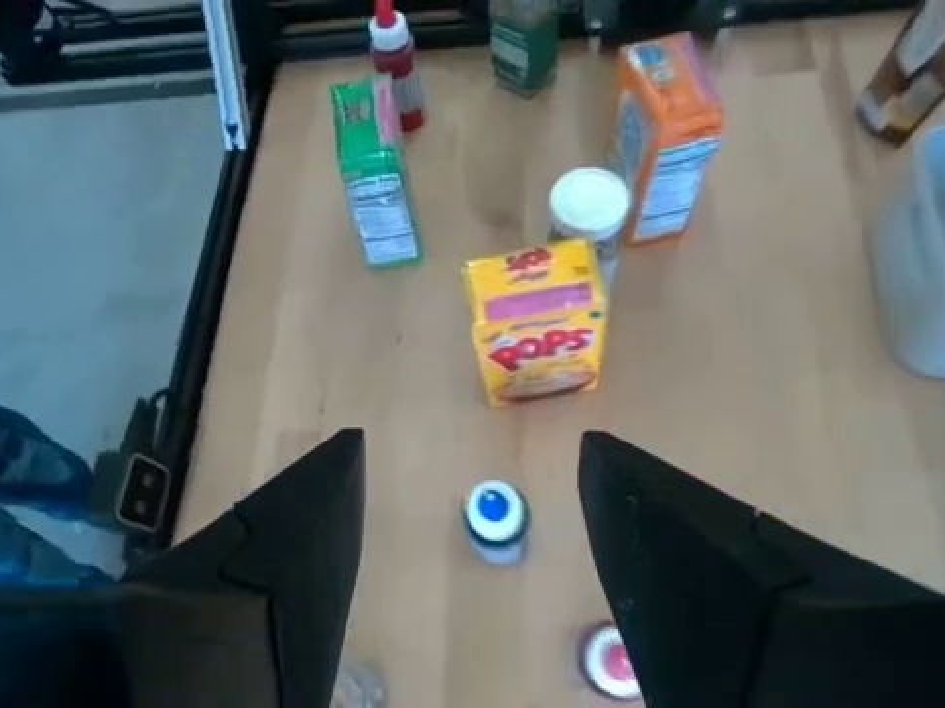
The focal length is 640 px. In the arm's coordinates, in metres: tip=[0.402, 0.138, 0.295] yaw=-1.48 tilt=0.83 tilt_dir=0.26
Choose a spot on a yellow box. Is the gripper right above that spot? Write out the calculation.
Yellow box: pixel (534, 323)
Going straight down, the gripper lands at: (529, 606)
Gap right in the image ~ 0.014 m
Gap up in the image ~ 0.132 m
Image right, in the arm's axes = (cos(yaw), sin(yaw)) = (cos(-1.48), sin(-1.48)) = (0.091, -0.996)
Image up, in the arm's axes = (-sin(yaw), cos(yaw)) = (0.996, 0.091)
Move = gap right * image right + gap up * image up = 0.014 * (0.091, -0.996) + 0.132 * (0.996, 0.091) = (0.133, -0.002) m
New position = tip + move = (0.402, 0.138) + (0.133, -0.002) = (0.535, 0.136) m
Length of the move = sqrt(0.133**2 + (-0.002)**2) = 0.133 m
Lined up (within 0.02 m)? 0.133 >= 0.02, so no
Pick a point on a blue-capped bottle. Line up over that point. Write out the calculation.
Blue-capped bottle: pixel (493, 516)
Going straight down, the gripper lands at: (529, 606)
Gap right in the image ~ -0.013 m
Gap up in the image ~ 0.033 m
Image right, in the arm's axes = (cos(yaw), sin(yaw)) = (cos(-1.48), sin(-1.48)) = (0.091, -0.996)
Image up, in the arm's axes = (-sin(yaw), cos(yaw)) = (0.996, 0.091)
Move = gap right * image right + gap up * image up = -0.013 * (0.091, -0.996) + 0.033 * (0.996, 0.091) = (0.032, 0.016) m
New position = tip + move = (0.402, 0.138) + (0.032, 0.016) = (0.434, 0.154) m
Length of the move = sqrt(0.032**2 + 0.016**2) = 0.036 m
Lined up to begin with (within 0.02 m)? 0.036 >= 0.02, so no
